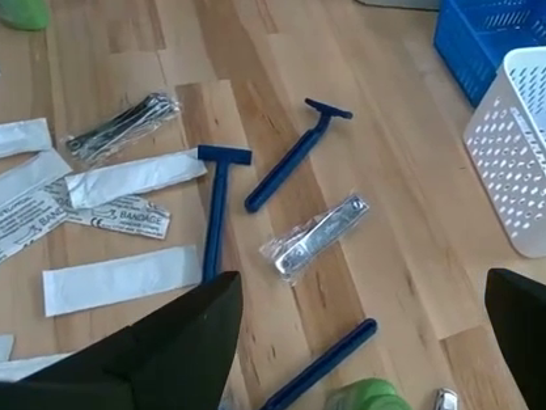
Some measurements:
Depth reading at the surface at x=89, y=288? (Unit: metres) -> 0.280 m.
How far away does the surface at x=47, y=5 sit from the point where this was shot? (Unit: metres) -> 0.385 m.
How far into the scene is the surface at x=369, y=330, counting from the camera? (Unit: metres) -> 0.272 m.
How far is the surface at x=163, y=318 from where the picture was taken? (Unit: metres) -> 0.079 m.
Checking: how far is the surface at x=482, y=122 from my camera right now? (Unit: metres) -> 0.323 m.
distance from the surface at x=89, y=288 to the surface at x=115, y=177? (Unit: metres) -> 0.078 m.
